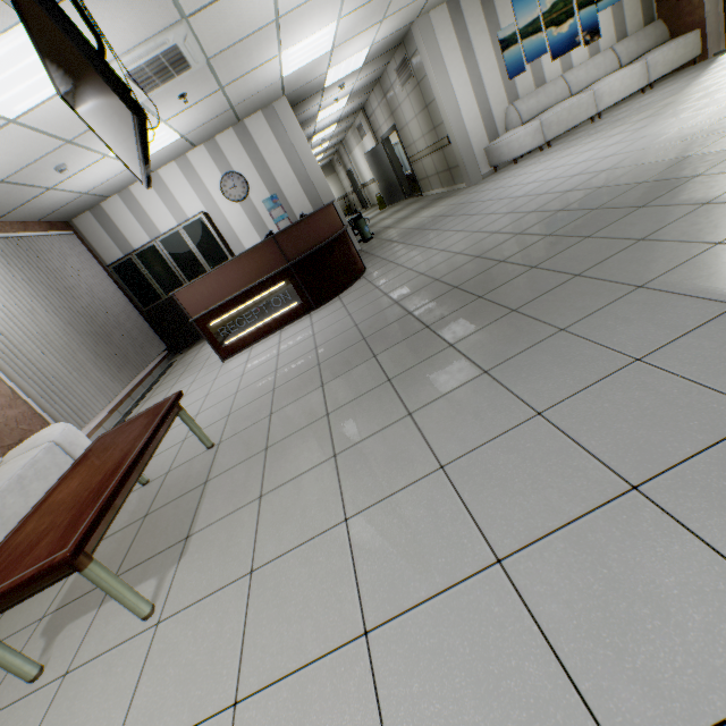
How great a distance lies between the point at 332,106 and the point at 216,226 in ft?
17.4

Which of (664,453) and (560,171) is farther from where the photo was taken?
(560,171)

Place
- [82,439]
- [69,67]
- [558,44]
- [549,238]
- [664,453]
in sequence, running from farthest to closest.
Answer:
[558,44]
[82,439]
[549,238]
[69,67]
[664,453]

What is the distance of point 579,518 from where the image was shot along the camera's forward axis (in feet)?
3.88

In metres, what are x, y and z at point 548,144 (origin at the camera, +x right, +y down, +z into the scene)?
(3.90, -4.59, 7.63)

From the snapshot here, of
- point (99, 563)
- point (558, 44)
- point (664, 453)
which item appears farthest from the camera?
point (558, 44)

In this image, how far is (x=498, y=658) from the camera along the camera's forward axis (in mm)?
983

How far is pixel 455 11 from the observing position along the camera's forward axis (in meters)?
7.23

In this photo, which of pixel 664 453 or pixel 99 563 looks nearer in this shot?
pixel 664 453

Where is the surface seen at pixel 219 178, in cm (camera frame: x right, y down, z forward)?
(-298, -382, 753)

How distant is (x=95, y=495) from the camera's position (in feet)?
6.20

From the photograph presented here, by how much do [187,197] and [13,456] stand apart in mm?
5899

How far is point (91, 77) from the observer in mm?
2072

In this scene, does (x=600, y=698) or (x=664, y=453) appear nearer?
(x=600, y=698)

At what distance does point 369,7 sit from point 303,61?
50.9 inches

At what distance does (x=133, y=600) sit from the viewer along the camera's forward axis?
66.6 inches

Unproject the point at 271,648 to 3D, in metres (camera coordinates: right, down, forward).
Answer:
(-0.33, 1.03, 1.32)

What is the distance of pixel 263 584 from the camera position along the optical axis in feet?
5.17

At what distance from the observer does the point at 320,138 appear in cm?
1377

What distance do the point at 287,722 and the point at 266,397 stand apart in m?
2.55

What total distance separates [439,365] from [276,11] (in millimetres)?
4880

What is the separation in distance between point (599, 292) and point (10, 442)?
19.2 feet

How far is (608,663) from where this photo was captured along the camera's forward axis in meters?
0.88
